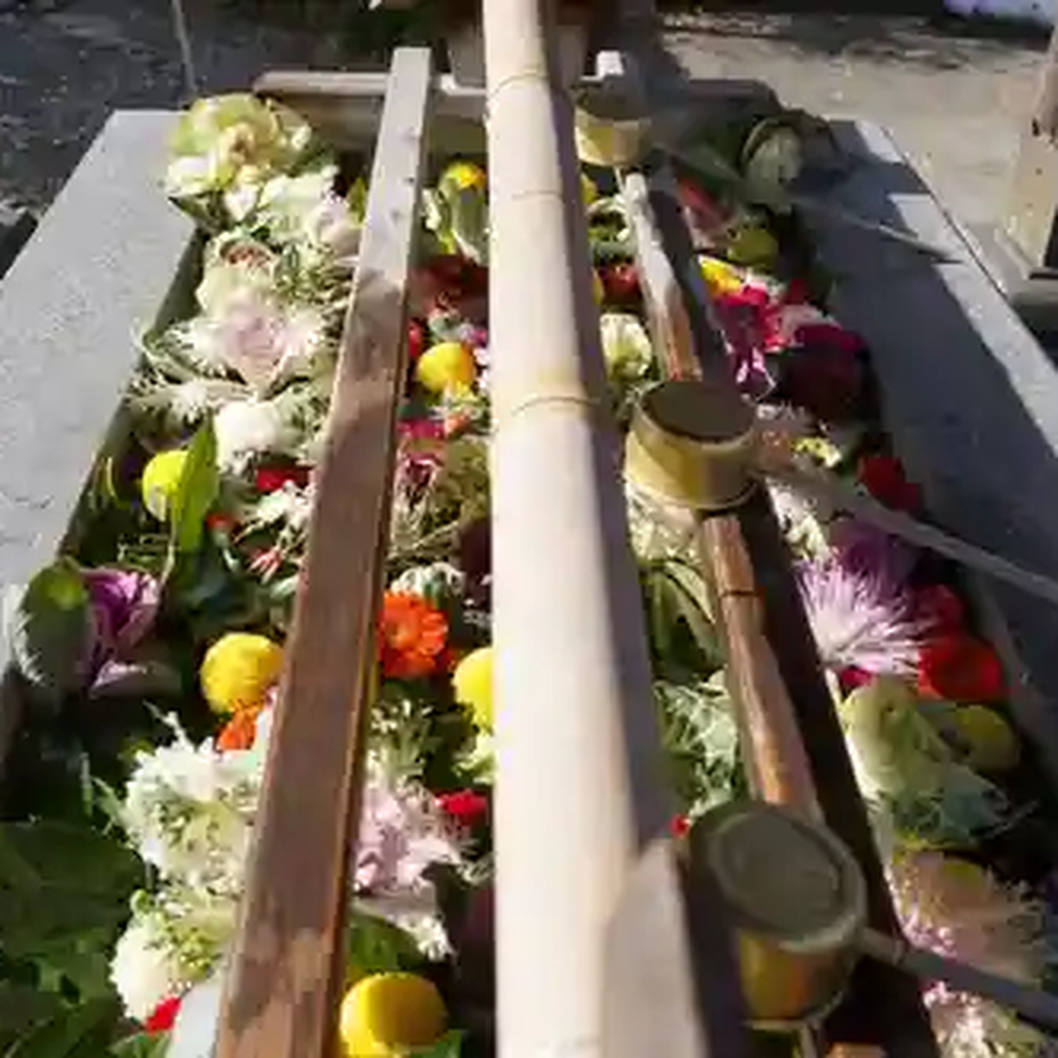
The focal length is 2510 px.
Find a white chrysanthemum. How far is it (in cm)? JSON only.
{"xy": [192, 811], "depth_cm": 144.7}
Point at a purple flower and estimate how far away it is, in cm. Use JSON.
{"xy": [859, 614], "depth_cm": 163.7}
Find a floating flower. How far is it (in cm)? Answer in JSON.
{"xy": [913, 770], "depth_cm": 149.6}
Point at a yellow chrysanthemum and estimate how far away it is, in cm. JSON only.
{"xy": [392, 1015], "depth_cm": 134.4}
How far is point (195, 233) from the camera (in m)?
2.196
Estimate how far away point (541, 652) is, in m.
1.090
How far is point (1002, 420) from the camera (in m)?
1.984
